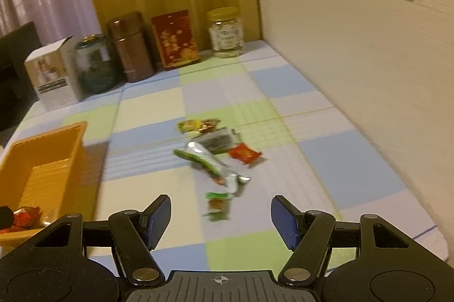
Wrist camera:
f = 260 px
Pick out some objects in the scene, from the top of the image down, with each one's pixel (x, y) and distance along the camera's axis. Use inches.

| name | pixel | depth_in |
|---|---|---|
| glass jar | [225, 30] | 26.9 |
| brown metal thermos | [127, 32] | 25.1 |
| red gold box | [176, 44] | 27.1 |
| glass jar | [96, 67] | 26.0 |
| white cardboard box | [50, 68] | 23.6 |
| gray wrapped snack | [221, 140] | 16.6 |
| red candy | [241, 152] | 15.7 |
| red candy | [24, 217] | 12.9 |

